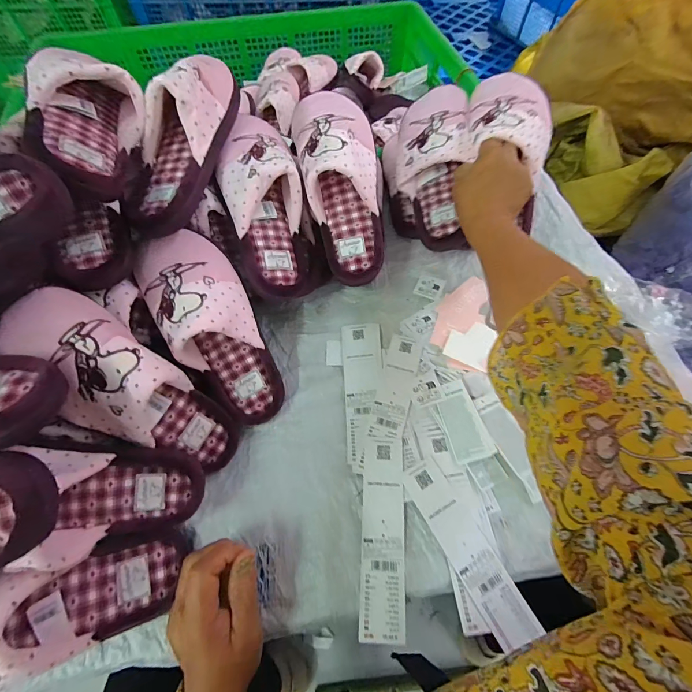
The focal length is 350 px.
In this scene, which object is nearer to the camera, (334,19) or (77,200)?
(77,200)

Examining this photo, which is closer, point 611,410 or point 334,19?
point 611,410

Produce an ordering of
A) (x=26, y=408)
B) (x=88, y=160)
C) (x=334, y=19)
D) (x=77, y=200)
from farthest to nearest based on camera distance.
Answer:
(x=334, y=19), (x=77, y=200), (x=88, y=160), (x=26, y=408)

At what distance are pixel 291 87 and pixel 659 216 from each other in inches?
34.63

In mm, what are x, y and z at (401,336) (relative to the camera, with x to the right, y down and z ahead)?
(77, -13, 483)

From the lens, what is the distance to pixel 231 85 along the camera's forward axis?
15.74 inches

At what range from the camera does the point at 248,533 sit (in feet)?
1.191

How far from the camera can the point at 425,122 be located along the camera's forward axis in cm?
49.0

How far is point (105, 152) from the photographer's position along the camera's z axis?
34.7 cm

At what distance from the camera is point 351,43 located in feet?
3.286

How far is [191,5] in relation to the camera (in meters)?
1.194

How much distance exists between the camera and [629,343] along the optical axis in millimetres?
231

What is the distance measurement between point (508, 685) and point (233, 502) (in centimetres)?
28.8

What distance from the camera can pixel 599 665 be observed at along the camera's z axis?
153 millimetres

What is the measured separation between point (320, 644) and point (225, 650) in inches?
22.89

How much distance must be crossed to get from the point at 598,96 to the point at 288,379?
1.261m

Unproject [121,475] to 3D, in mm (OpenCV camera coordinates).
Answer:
(-211, 121, 325)

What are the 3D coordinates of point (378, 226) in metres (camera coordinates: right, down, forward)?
(0.042, -0.152, 0.441)

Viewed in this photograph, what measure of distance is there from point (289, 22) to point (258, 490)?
1.187 metres

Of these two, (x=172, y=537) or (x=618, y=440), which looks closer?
(x=618, y=440)

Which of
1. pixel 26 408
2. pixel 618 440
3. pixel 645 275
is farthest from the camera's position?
pixel 645 275

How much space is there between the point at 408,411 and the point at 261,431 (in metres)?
0.181

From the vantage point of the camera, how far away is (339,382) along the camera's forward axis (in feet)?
1.482
